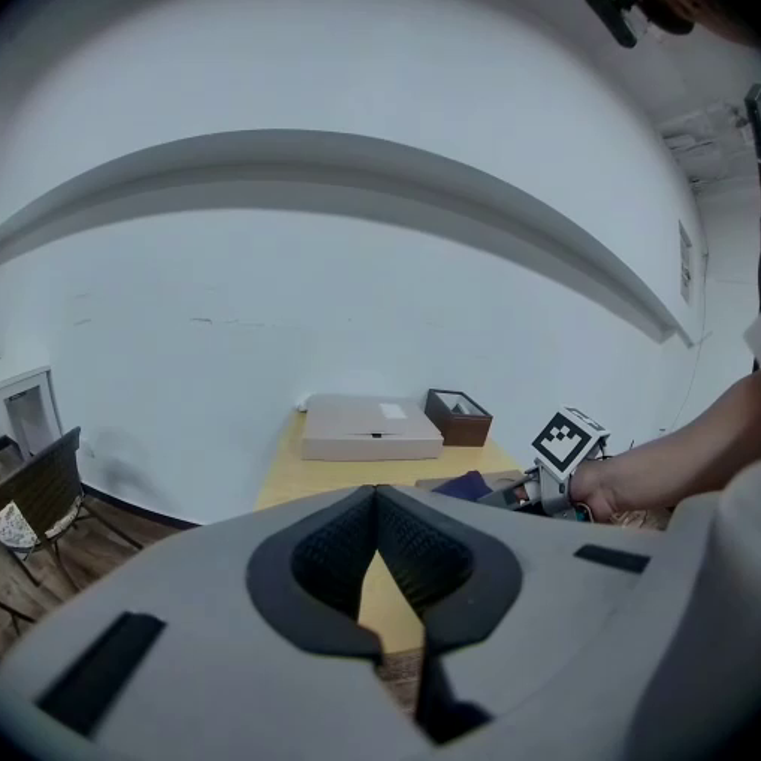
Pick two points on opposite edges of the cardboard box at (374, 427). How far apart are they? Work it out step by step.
Actual size ~ 31.1 cm
Edges: (305, 427), (434, 427)
Size in the image = 434 - 305 = 129 px
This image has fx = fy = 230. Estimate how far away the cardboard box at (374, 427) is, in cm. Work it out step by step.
Distance from the camera = focal length * actual size / size in the image = 230 * 31.1 / 129 = 55.4 cm
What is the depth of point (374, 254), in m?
0.608
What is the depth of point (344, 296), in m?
0.630
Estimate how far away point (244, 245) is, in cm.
54.6
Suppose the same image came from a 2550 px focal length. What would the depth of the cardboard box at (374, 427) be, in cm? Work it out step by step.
Distance from the camera = focal length * actual size / size in the image = 2550 * 31.1 / 129 = 614.8 cm
